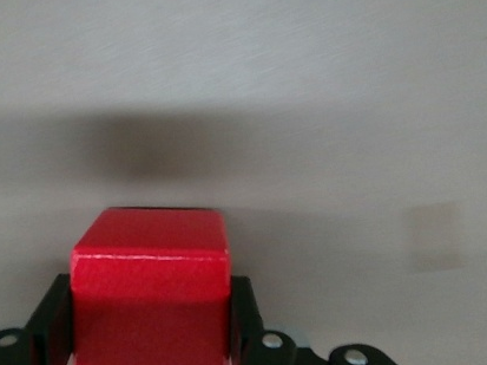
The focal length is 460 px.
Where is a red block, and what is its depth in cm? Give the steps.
Location: (149, 268)
Edges: (74, 302), (228, 304)
Size in the image = √((228 − 74)² + (304 − 302)²) = 154 px
Physical size ≈ 4.8 cm
Distance from the camera = focal length × physical size ÷ size in the image = 460 × 4.8 ÷ 154 = 14.3 cm
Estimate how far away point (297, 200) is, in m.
0.18
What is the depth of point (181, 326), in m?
0.14
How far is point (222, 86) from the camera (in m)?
0.18
